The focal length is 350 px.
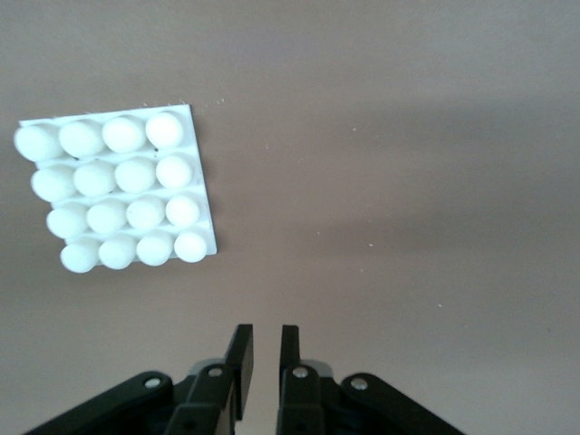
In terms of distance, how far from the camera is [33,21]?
243 mm

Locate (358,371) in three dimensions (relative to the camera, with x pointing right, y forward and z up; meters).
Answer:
(0.071, 0.373, -0.162)

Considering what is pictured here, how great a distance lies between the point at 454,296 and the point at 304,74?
0.820 feet

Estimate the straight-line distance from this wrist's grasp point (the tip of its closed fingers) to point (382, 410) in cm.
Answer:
7.6

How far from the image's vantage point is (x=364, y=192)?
29.8 centimetres

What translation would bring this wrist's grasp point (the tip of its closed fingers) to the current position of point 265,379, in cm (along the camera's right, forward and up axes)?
(-1.8, 20.9, -11.1)

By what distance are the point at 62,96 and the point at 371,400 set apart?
0.962 ft

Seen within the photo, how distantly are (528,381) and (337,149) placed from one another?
34.1cm

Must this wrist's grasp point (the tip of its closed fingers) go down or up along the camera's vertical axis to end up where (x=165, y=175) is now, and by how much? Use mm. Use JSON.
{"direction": "up", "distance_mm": 93}

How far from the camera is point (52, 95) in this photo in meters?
0.262

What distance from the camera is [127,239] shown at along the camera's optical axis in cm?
29.4

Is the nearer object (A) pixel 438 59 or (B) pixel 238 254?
(A) pixel 438 59

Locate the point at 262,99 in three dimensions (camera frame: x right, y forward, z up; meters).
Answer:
(-0.023, 0.268, 0.092)

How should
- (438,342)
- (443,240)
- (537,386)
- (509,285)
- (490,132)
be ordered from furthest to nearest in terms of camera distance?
(537,386)
(438,342)
(509,285)
(443,240)
(490,132)

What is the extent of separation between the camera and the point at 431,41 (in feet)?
0.839

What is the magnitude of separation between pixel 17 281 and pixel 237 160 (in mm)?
235

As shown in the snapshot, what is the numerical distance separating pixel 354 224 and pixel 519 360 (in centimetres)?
24.8

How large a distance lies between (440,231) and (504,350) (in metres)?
0.166

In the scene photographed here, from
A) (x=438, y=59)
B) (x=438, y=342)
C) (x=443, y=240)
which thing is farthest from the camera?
(x=438, y=342)

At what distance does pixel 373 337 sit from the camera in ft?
1.170

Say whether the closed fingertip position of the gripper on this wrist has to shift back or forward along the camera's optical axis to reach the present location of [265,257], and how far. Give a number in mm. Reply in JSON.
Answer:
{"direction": "forward", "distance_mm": 155}

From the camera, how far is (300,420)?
0.088 meters

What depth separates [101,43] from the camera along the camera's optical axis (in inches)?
9.84

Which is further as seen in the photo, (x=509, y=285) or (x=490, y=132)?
(x=509, y=285)

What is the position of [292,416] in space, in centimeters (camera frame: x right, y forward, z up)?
(0.0, 8.9, -5.1)

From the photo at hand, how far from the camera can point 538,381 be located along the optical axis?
15.15 inches
